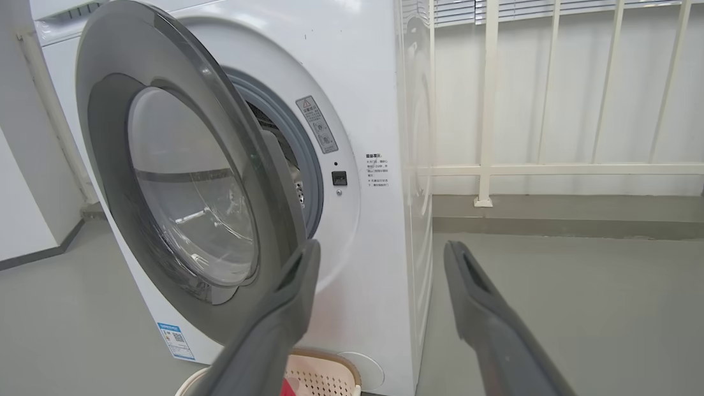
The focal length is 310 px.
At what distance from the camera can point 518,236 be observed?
1206 mm

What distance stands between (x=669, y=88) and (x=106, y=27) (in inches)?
59.40

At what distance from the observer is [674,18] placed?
1.00m

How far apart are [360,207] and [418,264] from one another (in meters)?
0.20

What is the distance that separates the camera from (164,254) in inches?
23.47

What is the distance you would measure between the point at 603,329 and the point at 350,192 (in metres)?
0.75

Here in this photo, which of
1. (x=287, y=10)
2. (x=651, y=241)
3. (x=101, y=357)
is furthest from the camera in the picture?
(x=651, y=241)

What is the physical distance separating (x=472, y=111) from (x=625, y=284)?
837 mm

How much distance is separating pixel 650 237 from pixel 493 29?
95.0 cm

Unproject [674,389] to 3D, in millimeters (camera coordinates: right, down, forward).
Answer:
(647, 381, 528)

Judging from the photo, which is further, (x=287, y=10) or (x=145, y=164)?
(x=145, y=164)

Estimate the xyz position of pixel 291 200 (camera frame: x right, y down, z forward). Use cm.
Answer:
(-6.3, 0.3, 32.6)

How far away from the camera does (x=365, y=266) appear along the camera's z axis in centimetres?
49.9

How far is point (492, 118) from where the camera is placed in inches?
47.57

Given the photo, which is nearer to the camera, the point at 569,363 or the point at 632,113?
the point at 569,363

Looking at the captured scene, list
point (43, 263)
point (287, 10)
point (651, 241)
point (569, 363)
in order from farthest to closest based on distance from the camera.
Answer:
point (43, 263) → point (651, 241) → point (569, 363) → point (287, 10)

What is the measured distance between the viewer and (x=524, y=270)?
98.9cm

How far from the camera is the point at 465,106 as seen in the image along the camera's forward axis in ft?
4.35

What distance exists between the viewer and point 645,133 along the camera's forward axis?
44.65 inches

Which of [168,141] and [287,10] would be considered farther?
[168,141]

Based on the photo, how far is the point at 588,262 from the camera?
0.98 meters

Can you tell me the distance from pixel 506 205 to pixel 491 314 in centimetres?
140.0

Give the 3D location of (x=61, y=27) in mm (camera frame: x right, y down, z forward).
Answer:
(-472, -277, 535)
